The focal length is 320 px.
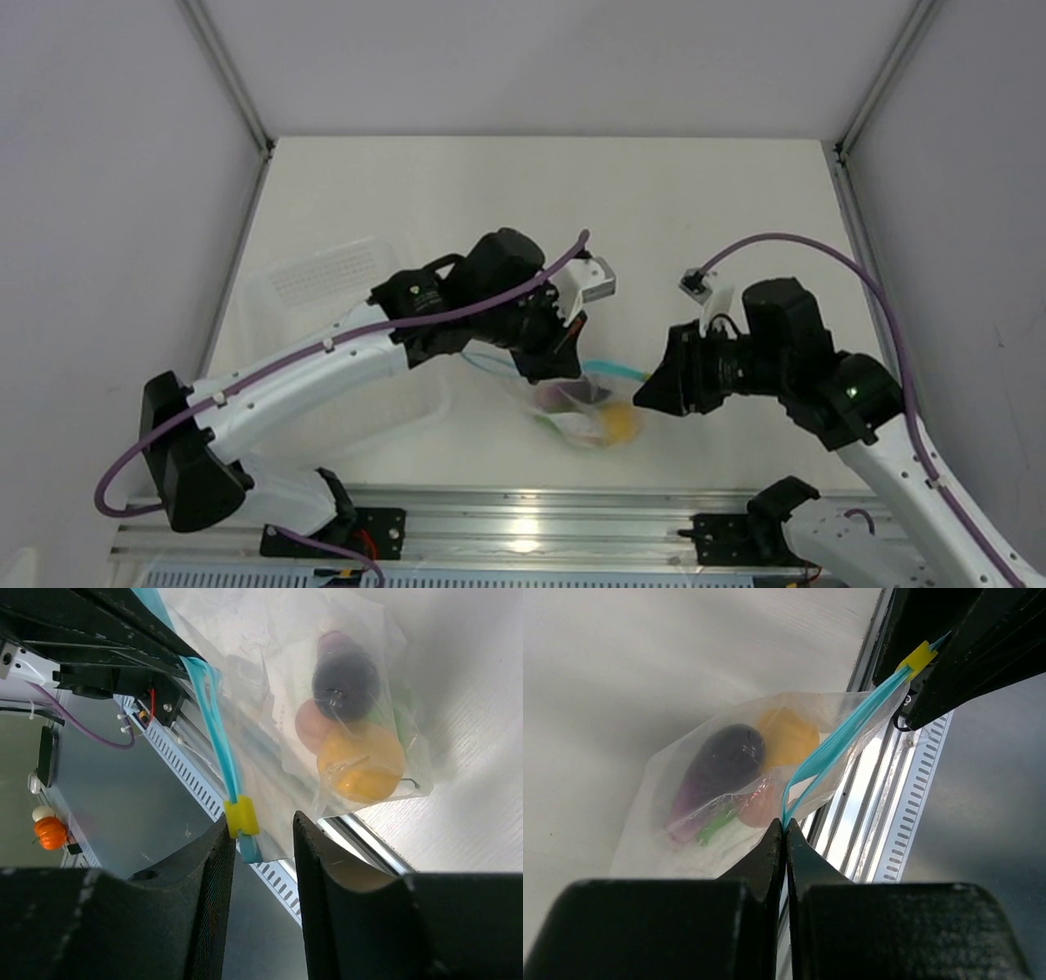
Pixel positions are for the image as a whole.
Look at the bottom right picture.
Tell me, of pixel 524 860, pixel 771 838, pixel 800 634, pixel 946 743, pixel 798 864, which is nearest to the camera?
pixel 798 864

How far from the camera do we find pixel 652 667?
32.1cm

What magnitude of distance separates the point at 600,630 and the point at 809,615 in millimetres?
221

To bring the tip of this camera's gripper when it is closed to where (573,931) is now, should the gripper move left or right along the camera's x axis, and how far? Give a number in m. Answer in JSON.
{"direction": "left", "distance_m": 0.019}

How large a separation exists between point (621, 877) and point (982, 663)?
339mm

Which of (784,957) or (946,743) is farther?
(946,743)

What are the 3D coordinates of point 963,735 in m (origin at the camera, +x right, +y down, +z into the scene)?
(0.244, -0.071, 0.438)

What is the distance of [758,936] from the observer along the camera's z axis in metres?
0.05

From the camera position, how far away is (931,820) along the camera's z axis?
42.4 centimetres

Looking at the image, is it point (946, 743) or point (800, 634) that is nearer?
point (800, 634)

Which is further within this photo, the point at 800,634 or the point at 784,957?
the point at 800,634

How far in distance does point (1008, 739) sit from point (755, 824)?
1.298 ft

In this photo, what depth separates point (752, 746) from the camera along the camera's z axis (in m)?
0.33

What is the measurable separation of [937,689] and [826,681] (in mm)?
261

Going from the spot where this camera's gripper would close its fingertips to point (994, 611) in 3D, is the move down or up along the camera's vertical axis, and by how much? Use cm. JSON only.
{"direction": "up", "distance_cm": 7.9}

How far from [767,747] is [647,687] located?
0.13m

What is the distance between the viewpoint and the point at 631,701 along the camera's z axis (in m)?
0.32

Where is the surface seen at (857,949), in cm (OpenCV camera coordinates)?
(0.7, 1.6, 3.0)

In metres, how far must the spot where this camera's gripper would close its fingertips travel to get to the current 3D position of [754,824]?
0.18

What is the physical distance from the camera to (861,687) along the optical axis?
391 millimetres

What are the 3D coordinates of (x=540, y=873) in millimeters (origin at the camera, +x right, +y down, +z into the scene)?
(-231, 81, 296)

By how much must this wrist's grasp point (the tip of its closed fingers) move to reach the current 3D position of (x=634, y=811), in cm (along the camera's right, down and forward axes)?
(-15.1, 0.8, 16.9)

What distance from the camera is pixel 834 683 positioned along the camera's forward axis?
14.99 inches

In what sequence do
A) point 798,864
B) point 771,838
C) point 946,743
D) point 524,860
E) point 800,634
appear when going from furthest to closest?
point 946,743 > point 800,634 > point 524,860 > point 771,838 > point 798,864

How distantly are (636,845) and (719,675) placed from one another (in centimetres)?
19.7

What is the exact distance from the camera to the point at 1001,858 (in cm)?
46.2

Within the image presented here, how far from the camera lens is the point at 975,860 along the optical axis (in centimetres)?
44.8
